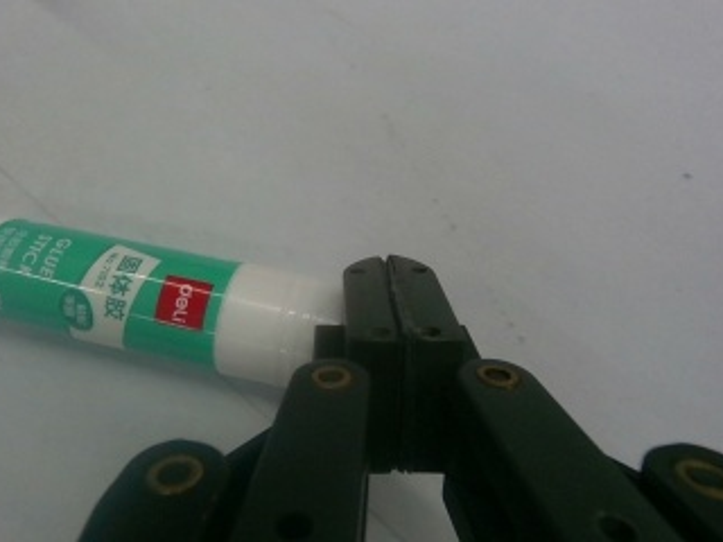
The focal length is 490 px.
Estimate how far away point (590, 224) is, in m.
0.139
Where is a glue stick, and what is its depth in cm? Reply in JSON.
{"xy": [136, 296], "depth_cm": 11.0}
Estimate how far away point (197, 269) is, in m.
0.114
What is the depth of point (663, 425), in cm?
12.0
